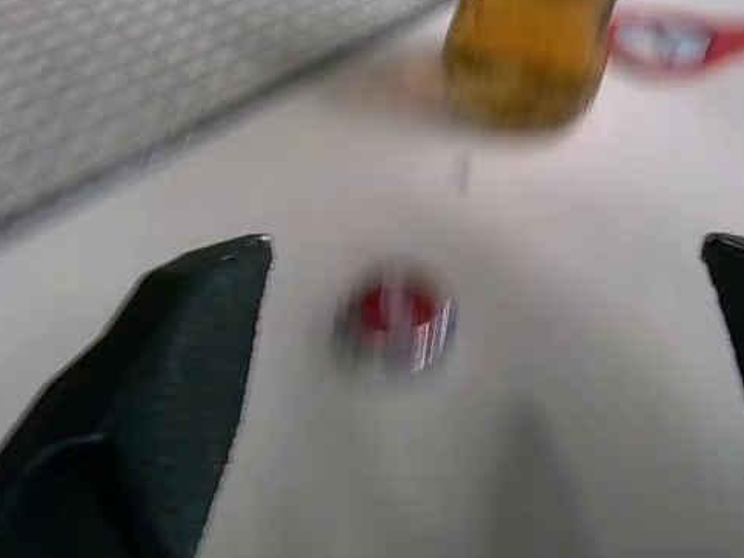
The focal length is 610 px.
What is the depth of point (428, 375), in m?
0.133
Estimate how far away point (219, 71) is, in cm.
20.1
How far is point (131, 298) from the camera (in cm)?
7.2
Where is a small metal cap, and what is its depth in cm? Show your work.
Pixel: (395, 325)
Endpoints: (349, 299), (446, 348)
Apparent size = √((446 - 349)² + (348 - 299)²) = 109 px
True size ≈ 2.6 cm
Distance = focal length · true size / apparent size = 610 · 2.6 / 109 = 14.6 cm
